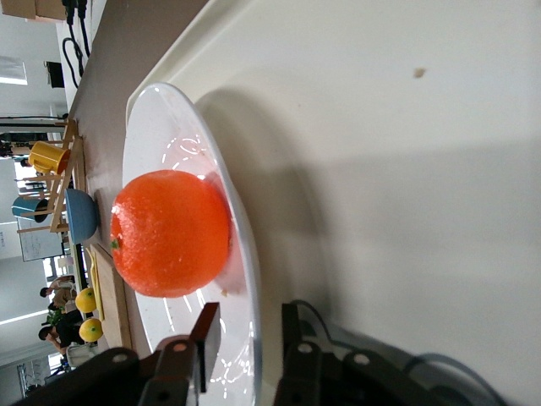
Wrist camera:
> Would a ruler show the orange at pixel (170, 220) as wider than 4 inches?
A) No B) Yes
A)
